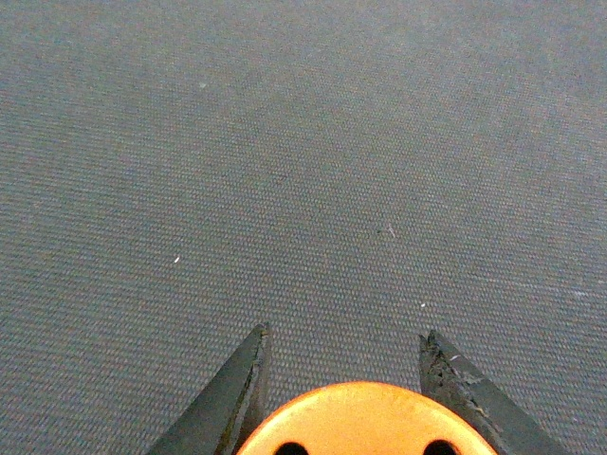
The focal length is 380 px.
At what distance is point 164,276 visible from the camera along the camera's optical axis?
0.17 metres

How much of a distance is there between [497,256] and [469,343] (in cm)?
4.4

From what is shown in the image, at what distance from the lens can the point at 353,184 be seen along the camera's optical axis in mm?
191

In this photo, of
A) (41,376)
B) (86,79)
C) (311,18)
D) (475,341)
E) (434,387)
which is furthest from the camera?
(311,18)

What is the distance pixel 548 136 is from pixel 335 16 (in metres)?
0.16

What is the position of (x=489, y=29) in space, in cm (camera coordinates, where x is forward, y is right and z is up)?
(23.7, 11.4, 13.0)

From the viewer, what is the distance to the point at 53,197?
6.83 inches

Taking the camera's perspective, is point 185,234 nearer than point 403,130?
Yes

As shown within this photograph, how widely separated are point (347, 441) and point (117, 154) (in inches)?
6.96

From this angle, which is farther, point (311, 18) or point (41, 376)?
point (311, 18)

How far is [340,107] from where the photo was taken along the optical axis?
0.695 ft

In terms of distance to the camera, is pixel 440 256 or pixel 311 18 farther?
pixel 311 18

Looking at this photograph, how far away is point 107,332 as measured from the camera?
163 mm

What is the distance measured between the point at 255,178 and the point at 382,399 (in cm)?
13.7

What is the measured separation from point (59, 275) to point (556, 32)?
31.4 cm

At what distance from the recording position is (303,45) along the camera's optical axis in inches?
9.08

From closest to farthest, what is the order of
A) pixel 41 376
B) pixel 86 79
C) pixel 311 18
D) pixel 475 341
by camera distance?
pixel 41 376
pixel 475 341
pixel 86 79
pixel 311 18

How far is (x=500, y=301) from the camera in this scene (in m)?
0.17

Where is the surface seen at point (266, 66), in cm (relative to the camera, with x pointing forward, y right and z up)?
(22.0, -2.5, 9.9)

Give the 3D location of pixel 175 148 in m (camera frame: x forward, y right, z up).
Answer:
(0.193, -0.068, 0.045)

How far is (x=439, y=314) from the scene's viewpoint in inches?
7.27

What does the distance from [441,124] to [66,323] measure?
214 millimetres

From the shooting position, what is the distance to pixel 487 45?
0.23 m
